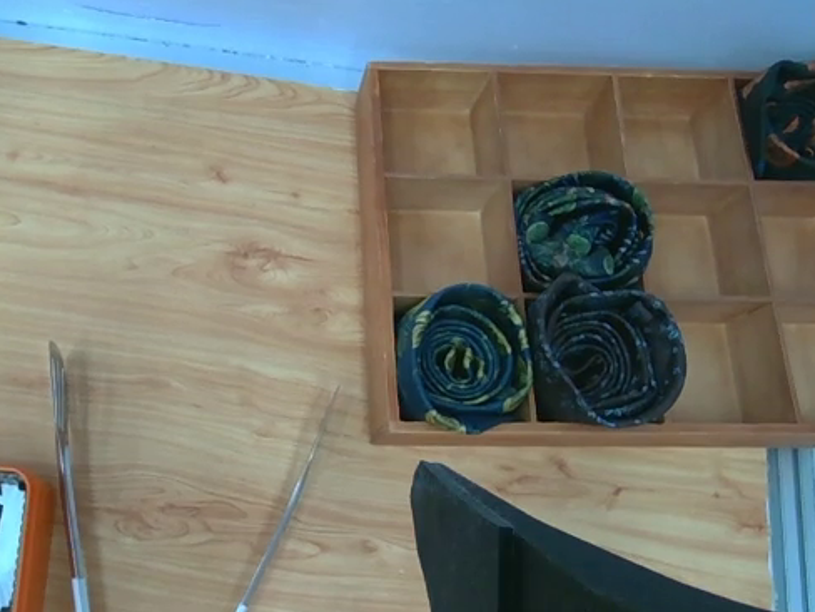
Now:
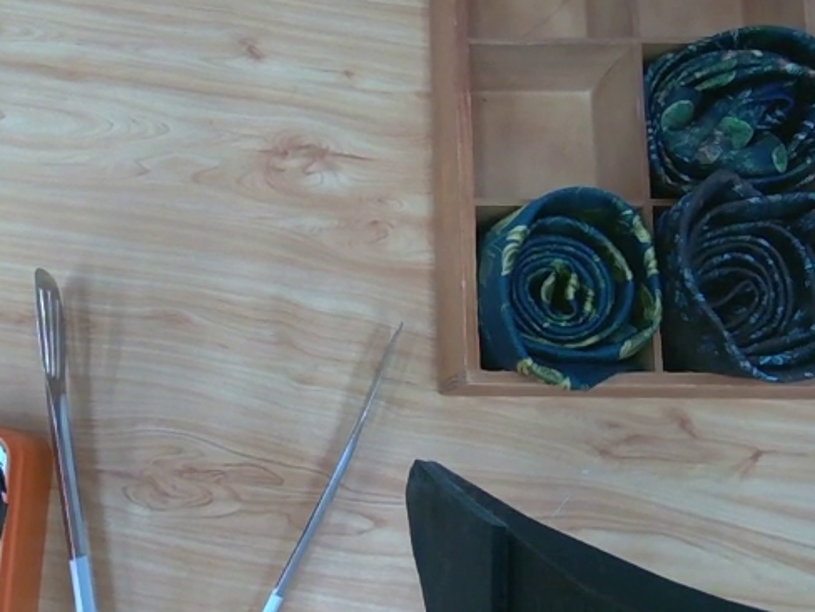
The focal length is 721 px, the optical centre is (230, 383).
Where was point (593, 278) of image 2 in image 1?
[483, 351]
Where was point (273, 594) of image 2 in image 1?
[239, 608]
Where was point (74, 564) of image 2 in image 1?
[75, 583]
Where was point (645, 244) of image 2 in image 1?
[518, 326]
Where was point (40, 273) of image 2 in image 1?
[52, 344]
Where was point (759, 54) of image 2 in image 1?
[591, 190]
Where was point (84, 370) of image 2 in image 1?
[83, 425]
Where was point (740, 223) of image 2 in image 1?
[588, 311]
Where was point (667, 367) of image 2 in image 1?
[539, 418]
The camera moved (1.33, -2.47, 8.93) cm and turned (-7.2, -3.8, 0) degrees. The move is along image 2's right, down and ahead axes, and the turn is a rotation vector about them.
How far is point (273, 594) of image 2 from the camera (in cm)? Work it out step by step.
Same point in image 1: (239, 608)
Lens distortion: small
Corrected for the turn = (239, 608) rotated by (7.2, 3.8, 0) degrees = (286, 512)
Shift in y = 512 - 594 = -82 px
Pixels from centre = 512 - 383 = 129 px
Depth = (focal length * move down - pixels from centre * move ahead) / shift = (721 * (-2.47) - 129 * 8.93) / (-82) = (-1780.87 - 1151.97) / (-82) = -2932.84 / (-82) = 35.8 cm
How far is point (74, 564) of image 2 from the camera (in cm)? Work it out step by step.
Same point in image 1: (75, 583)
Lens distortion: small
Corrected for the turn = (75, 583) rotated by (7.2, 3.8, 0) degrees = (128, 486)
Shift in y = 486 - 564 = -78 px
Pixels from centre = 486 - 383 = 103 px
Depth = (focal length * move down - pixels from centre * move ahead) / shift = (721 * (-2.47) - 103 * 8.93) / (-78) = (-1780.87 - 919.79) / (-78) = -2700.66 / (-78) = 34.6 cm
